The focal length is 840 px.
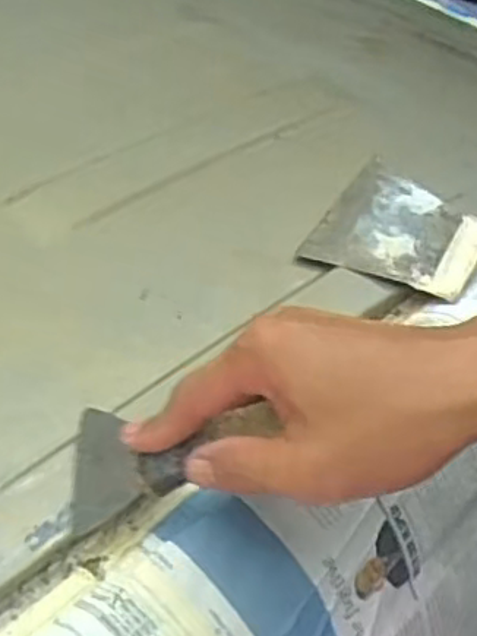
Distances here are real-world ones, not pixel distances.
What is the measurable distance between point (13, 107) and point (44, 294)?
185 mm

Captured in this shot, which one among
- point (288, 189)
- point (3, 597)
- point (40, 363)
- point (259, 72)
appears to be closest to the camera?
point (3, 597)

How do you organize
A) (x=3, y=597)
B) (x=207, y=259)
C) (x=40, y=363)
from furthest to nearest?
(x=207, y=259) → (x=40, y=363) → (x=3, y=597)

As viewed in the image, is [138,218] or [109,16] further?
[109,16]

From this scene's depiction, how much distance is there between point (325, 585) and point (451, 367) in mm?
131

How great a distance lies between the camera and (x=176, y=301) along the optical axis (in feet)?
1.57

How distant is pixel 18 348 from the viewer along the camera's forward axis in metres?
0.43

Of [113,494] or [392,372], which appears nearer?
[392,372]

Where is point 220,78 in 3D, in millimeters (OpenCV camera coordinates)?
(-14, -187, 667)

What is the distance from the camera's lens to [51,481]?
1.251 ft

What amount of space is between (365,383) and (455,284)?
0.23 metres

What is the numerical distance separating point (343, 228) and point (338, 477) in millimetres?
261

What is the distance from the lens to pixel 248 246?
52.1cm

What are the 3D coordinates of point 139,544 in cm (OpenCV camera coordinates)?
(-4.4, 10.2, 37.2)

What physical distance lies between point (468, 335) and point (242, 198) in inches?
10.56

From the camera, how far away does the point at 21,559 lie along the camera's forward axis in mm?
357

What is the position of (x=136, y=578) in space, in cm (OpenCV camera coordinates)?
(-4.3, 11.1, 35.3)

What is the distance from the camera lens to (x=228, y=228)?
528mm

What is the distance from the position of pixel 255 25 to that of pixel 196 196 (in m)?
0.29

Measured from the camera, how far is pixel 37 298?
458 millimetres

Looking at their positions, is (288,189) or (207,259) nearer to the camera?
(207,259)

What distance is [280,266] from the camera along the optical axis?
1.691ft

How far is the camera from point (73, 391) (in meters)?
0.42
